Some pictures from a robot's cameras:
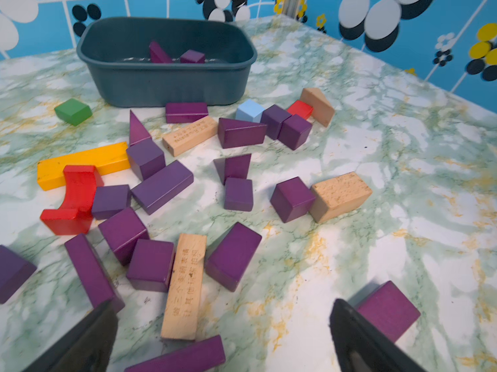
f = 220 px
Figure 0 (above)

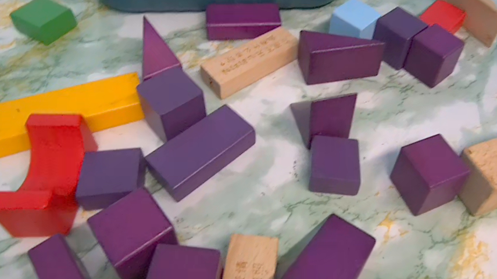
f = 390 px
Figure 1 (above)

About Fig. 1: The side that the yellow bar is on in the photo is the left.
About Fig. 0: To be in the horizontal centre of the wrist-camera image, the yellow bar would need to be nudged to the right.
